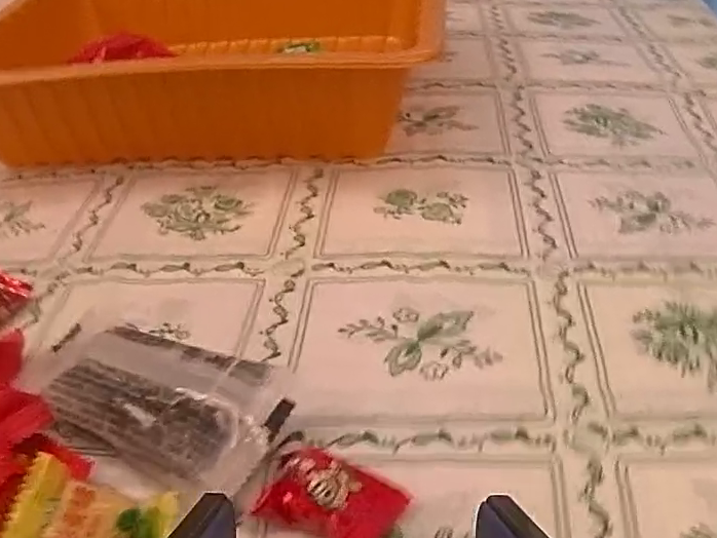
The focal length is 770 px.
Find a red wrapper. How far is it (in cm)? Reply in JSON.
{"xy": [325, 496], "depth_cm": 19.5}
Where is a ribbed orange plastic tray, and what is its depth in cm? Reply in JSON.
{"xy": [228, 98], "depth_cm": 33.5}
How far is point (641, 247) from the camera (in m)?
0.297
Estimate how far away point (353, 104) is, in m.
0.334
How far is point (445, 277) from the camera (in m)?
0.289
